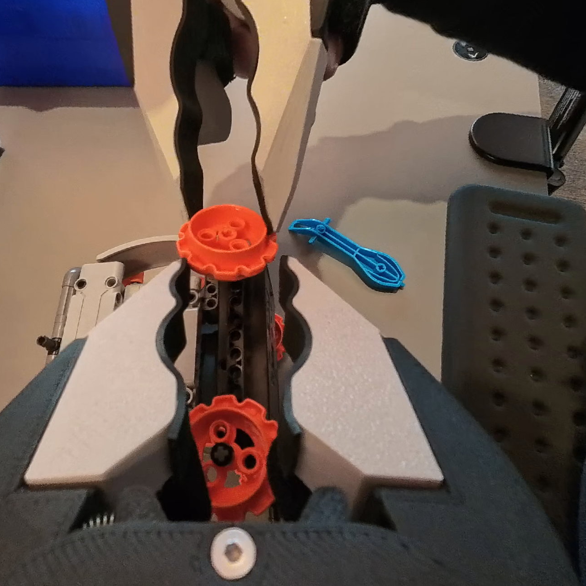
(1) From where the camera stands, is the point at x=400, y=554 or the point at x=225, y=427 closer?
Solution: point at x=400, y=554
(2) What's the distance between the point at x=1, y=393 and the point at x=225, y=427? (in meters)
Solution: 0.213
(3) depth of the point at x=354, y=89
(in meters)
Solution: 0.385
(4) Need the closer of the point at x=1, y=393 and the point at x=230, y=535 to the camera.
Solution: point at x=230, y=535
(5) So how far away from us is the point at x=184, y=154 in this picture? (in meters)
Solution: 0.145
(6) Compute the depth of the point at x=118, y=157 in camera coordinates. (in meters)
Solution: 0.321
